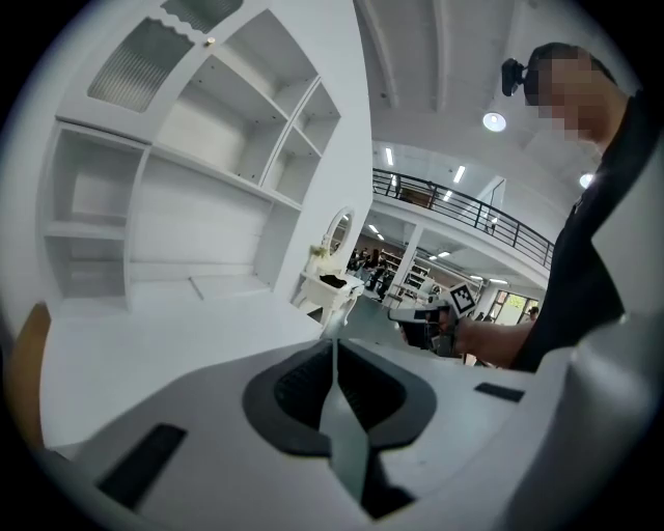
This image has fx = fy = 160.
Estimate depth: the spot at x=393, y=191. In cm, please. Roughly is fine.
392 centimetres
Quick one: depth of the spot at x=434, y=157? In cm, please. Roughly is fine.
372 centimetres
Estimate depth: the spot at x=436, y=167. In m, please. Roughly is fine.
3.98 metres
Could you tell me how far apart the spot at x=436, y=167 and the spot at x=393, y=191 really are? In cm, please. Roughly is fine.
197 centimetres
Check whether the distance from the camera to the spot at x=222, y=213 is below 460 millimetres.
no
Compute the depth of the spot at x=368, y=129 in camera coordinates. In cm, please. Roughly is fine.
139 centimetres
